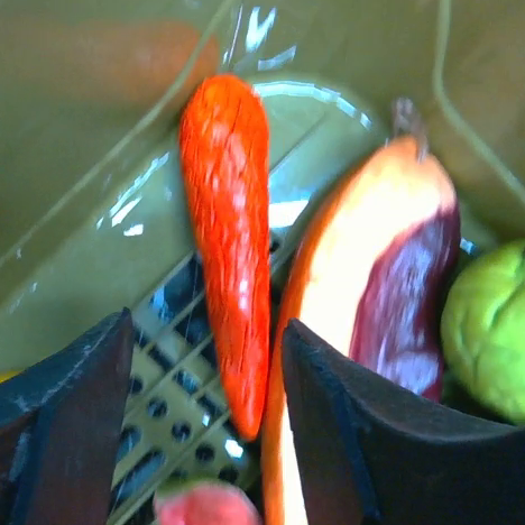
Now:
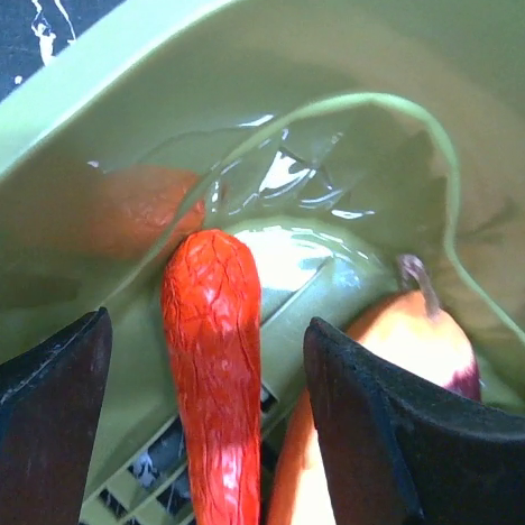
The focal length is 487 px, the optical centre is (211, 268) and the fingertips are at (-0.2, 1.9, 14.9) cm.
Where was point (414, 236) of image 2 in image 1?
[405, 80]
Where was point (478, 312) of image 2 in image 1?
[461, 152]
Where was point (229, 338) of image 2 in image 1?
[242, 172]
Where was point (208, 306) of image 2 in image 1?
[223, 143]
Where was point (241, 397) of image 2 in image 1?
[253, 221]
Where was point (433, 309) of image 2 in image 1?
[422, 150]
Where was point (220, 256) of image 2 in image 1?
[233, 96]
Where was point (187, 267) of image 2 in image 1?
[205, 105]
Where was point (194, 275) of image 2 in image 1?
[211, 112]
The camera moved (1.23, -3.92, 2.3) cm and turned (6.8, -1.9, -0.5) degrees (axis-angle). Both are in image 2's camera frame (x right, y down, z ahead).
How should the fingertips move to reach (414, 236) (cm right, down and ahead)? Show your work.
Match in image 1: (405, 80)
Lens distortion: small
Corrected for the turn = (405, 80) rotated by (-6.8, 1.9, 0.5) degrees = (418, 143)
Parallax in y = 143 - 236 = -93 px
Pixels from centre = 143 - 268 = -125 px
Depth = (focal length * move down - pixels from centre * move ahead) / parallax = (487 * (-3.92) - (-125) * 2.3) / (-93) = (-1909.04 - (-287.5)) / (-93) = -1621.54 / (-93) = 17.4 cm
Right of the camera = (x - centre x) * depth / focal length = (414 - 211) * 17.4 / 487 = 7.3 cm
Down from the camera = (y - centre y) * depth / focal length = (236 - 268) * 17.4 / 487 = -1.1 cm
From the fingertips = (right, down, depth) - fingertips = (7.3, -1.1, 17.4) - (-0.2, 1.9, 14.9) = (7.5, -3.0, 2.5) cm
Between the fingers? no
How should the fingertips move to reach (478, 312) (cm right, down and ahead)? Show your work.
Match in image 1: (461, 152)
Lens distortion: small
Corrected for the turn = (461, 152) rotated by (-6.8, 1.9, 0.5) degrees = (477, 212)
Parallax in y = 212 - 312 = -100 px
Pixels from centre = 212 - 268 = -56 px
Depth = (focal length * move down - pixels from centre * move ahead) / parallax = (487 * (-3.92) - (-56) * 2.3) / (-100) = (-1909.04 - (-128.8)) / (-100) = -1780.24 / (-100) = 17.8 cm
Right of the camera = (x - centre x) * depth / focal length = (478 - 211) * 17.8 / 487 = 9.8 cm
Down from the camera = (y - centre y) * depth / focal length = (312 - 268) * 17.8 / 487 = 1.6 cm
From the fingertips = (right, down, depth) - fingertips = (9.8, 1.6, 17.8) - (-0.2, 1.9, 14.9) = (10.0, -0.3, 2.9) cm
Between the fingers? no
